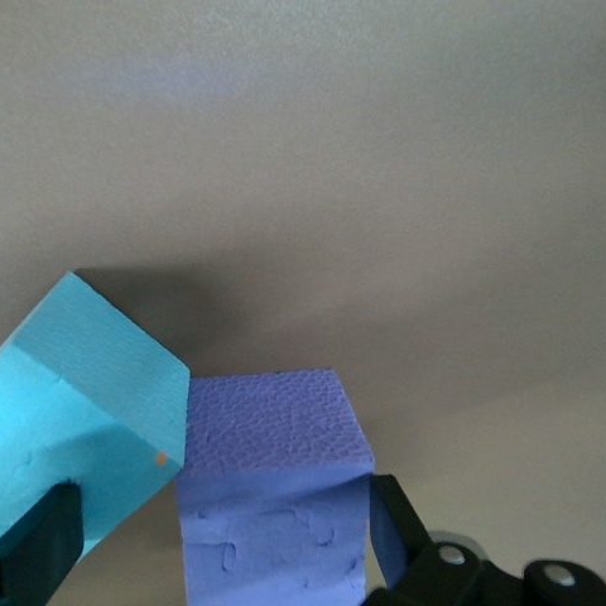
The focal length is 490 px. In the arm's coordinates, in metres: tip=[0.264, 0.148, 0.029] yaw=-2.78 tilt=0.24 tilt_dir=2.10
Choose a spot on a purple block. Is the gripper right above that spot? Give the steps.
Purple block: pixel (279, 461)
Spot straight below the gripper: (227, 482)
Offset right in the picture ≈ 0.017 m
Offset up in the picture ≈ 0.018 m
Picture right, in the arm's axes = (cos(yaw), sin(yaw)) = (cos(-2.78), sin(-2.78)) = (-0.935, -0.354)
Picture up, in the arm's axes = (-sin(yaw), cos(yaw)) = (0.354, -0.935)
Move = offset right × picture right + offset up × picture up = 0.017 × (-0.935, -0.354) + 0.018 × (0.354, -0.935) = (-0.010, -0.023) m
Goal = tip + move = (0.264, 0.148) + (-0.010, -0.023) = (0.254, 0.125) m
Length of the move = √((-0.010)² + (-0.023)²) = 0.025 m
Lined up (within 0.02 m)? 0.025 ≥ 0.02, so no
